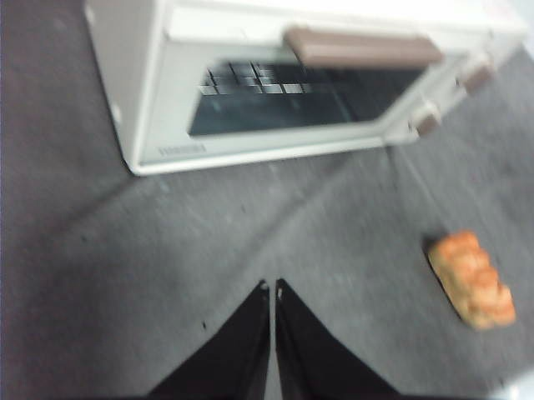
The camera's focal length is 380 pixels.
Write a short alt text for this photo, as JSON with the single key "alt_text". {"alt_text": "A white toy-like oven with a brown handle on a dark grey surface, with a golden-brown bread-like item to the right and dark gripper fingers at the bottom."}
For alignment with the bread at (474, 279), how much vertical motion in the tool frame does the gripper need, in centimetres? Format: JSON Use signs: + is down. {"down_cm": 14.8}
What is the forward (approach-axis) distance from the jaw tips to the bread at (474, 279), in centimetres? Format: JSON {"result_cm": 23.3}
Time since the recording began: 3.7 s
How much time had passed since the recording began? 3.7 seconds had passed since the recording began.
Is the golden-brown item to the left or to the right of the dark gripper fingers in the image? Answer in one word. Right
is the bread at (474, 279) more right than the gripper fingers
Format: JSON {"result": true}
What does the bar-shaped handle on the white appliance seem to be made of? Wood, or wood-look plastic
